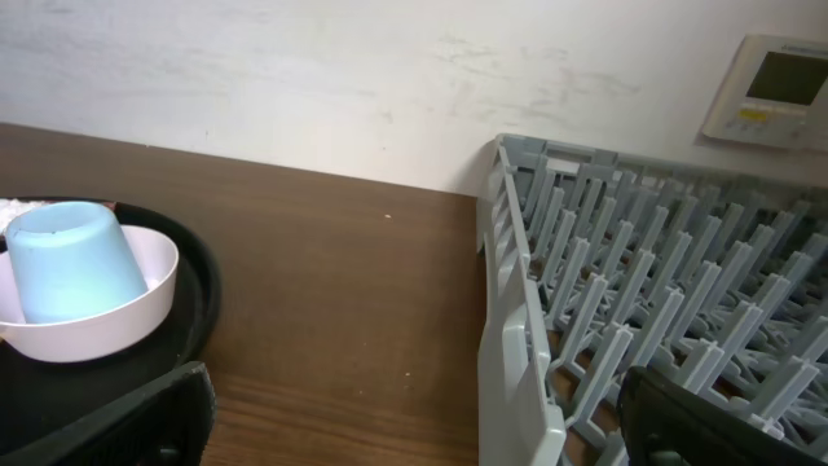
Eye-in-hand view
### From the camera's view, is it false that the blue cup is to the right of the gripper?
yes

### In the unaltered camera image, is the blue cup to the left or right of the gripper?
left

